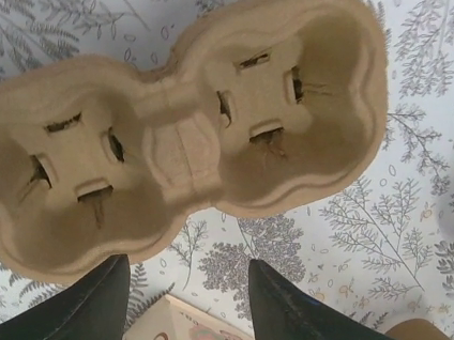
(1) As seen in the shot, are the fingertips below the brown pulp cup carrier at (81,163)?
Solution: yes
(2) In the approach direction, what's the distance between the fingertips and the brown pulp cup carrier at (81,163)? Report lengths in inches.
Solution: 3.7 in
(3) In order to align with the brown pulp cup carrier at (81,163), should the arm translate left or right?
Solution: left
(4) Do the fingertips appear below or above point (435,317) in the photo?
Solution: above
